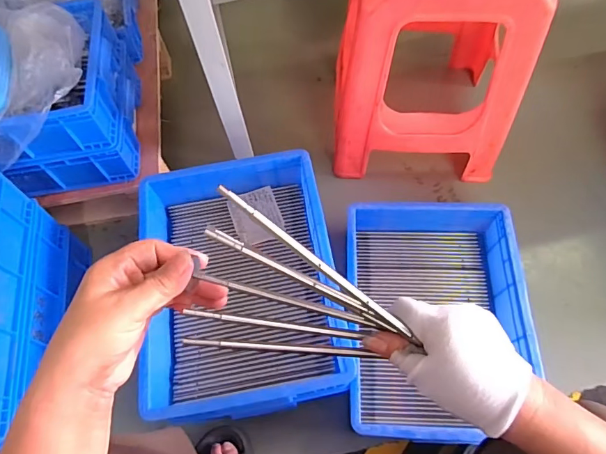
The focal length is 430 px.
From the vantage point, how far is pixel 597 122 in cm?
99.0

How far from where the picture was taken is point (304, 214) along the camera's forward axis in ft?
2.62

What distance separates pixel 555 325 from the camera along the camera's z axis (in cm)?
85.2

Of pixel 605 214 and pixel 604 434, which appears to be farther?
pixel 605 214

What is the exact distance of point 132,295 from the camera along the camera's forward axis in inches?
11.62

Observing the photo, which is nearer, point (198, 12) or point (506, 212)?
point (198, 12)

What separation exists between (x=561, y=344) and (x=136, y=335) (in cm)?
83.8

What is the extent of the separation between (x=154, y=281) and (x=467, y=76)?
1000mm

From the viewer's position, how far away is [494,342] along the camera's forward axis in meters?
0.33

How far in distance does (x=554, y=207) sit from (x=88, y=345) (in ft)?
3.10

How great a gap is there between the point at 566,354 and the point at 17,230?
1.01m

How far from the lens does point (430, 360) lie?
311 mm

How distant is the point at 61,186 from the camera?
0.85 meters

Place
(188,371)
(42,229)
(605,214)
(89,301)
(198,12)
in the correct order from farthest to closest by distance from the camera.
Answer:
1. (605,214)
2. (42,229)
3. (188,371)
4. (198,12)
5. (89,301)

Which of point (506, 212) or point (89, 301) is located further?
point (506, 212)

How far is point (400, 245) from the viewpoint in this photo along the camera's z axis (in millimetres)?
879

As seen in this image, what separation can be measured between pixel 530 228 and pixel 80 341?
2.957 feet

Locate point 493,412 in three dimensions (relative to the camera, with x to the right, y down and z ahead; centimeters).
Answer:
(13.1, 12.8, 29.4)

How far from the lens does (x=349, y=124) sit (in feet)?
2.77

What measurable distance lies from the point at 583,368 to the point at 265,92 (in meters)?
0.90

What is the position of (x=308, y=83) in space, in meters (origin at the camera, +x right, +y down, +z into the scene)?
(0.013, -0.366, 1.093)

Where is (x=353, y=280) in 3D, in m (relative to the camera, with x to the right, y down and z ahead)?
(0.091, 0.096, 0.769)

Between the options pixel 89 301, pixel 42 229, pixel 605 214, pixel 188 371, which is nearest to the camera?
pixel 89 301
